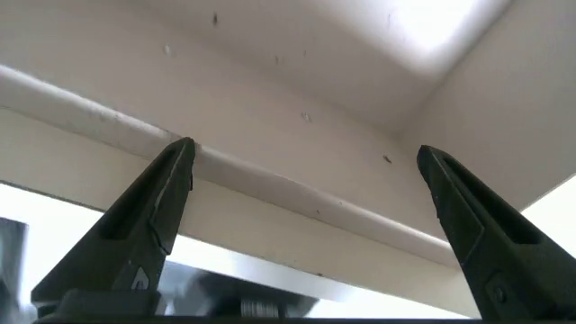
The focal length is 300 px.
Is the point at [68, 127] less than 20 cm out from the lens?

Yes

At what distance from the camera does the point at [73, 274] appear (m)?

Approximately 0.064 m.

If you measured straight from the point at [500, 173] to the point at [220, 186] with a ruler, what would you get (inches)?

Straight line: 6.4 in.

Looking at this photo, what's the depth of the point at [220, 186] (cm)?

Close to 14.1 cm.

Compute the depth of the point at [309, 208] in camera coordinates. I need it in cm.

The camera is 15.2 cm from the point at [309, 208].

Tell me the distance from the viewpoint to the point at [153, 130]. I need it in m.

Depth: 0.125 m.

